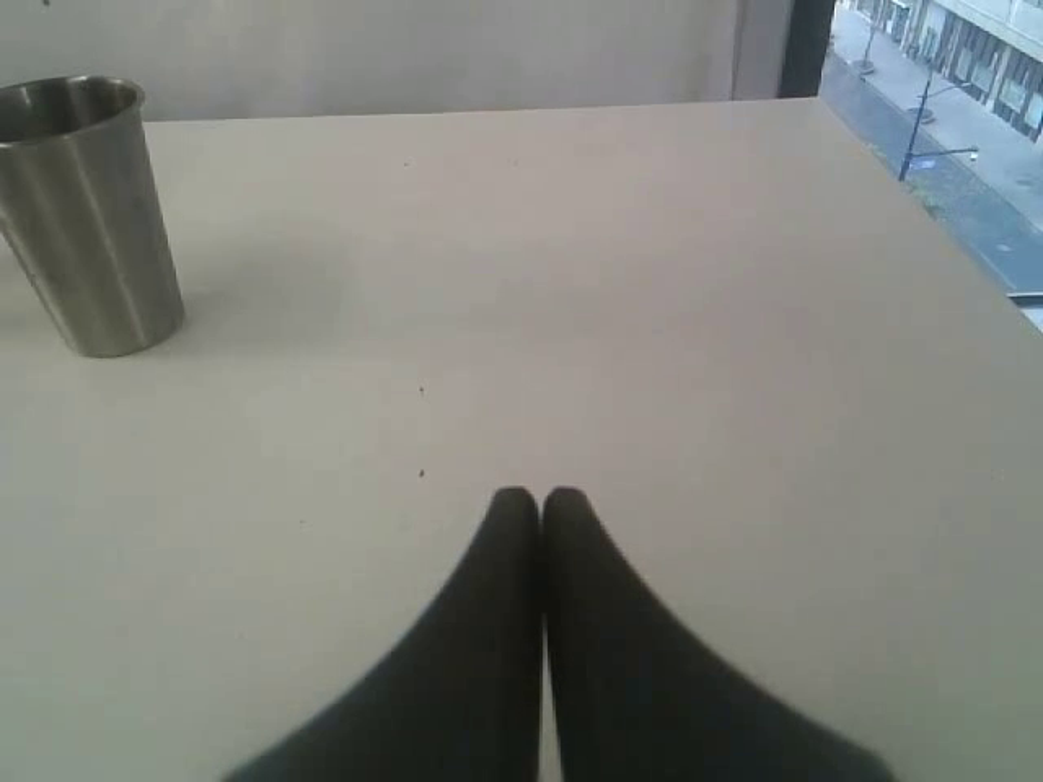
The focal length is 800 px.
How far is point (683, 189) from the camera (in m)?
0.601
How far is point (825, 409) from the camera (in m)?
0.391
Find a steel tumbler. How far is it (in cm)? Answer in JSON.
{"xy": [90, 214], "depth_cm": 38.5}
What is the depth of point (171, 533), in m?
0.332
